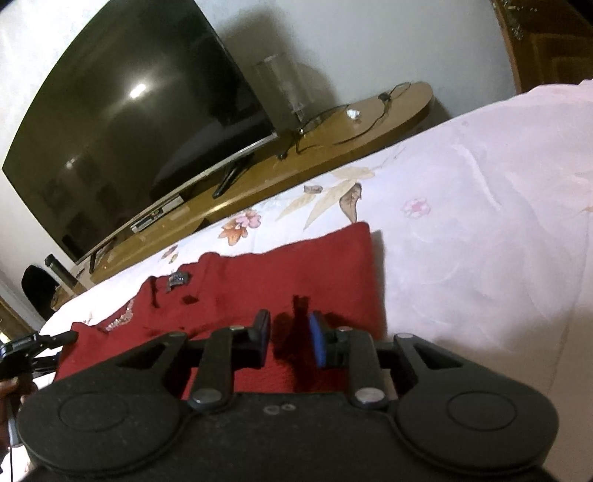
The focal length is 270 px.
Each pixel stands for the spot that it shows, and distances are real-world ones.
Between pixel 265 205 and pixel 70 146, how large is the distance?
897 mm

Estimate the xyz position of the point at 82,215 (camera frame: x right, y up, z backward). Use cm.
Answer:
(-86.1, 14.7, -89.7)

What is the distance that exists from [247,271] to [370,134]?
0.527 meters

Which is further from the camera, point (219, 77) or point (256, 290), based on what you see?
point (219, 77)

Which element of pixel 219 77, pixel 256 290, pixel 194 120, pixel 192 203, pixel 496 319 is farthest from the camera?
pixel 192 203

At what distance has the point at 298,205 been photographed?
310 millimetres

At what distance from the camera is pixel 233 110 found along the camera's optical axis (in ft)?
2.218

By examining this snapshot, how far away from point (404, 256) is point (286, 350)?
0.105m

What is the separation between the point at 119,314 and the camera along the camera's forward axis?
0.332 metres

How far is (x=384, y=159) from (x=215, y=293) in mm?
235

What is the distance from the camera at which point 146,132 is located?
0.704 m

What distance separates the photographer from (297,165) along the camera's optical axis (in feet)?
2.138

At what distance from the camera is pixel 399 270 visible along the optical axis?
0.177 metres

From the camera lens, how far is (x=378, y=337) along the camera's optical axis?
0.145 metres

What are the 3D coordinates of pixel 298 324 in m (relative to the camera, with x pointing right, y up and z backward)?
(0.005, -0.044, -0.160)

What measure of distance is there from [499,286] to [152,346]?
178 millimetres

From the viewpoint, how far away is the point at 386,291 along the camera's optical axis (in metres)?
0.170

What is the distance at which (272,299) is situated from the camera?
0.647ft

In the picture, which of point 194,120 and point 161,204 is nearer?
point 194,120

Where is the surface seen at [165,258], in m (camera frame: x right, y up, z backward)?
(-0.192, -0.012, -0.394)

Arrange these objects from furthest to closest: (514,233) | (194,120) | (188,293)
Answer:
(194,120) > (188,293) > (514,233)

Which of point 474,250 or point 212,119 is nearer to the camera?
point 474,250

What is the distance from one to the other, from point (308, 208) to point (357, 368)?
0.237 m
